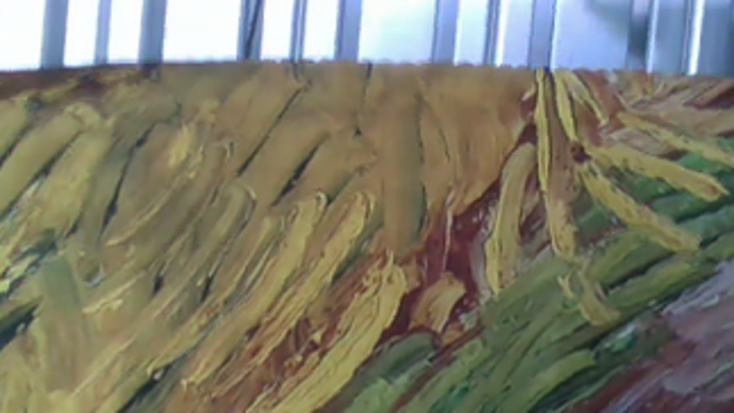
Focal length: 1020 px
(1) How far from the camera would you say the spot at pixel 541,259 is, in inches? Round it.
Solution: 17
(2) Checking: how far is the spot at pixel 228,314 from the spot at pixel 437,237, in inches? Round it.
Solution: 4
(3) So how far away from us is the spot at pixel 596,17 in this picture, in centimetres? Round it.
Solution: 42
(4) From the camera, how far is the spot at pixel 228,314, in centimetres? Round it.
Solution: 43
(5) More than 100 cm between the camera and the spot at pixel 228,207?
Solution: No
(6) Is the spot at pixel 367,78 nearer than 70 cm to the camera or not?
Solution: Yes
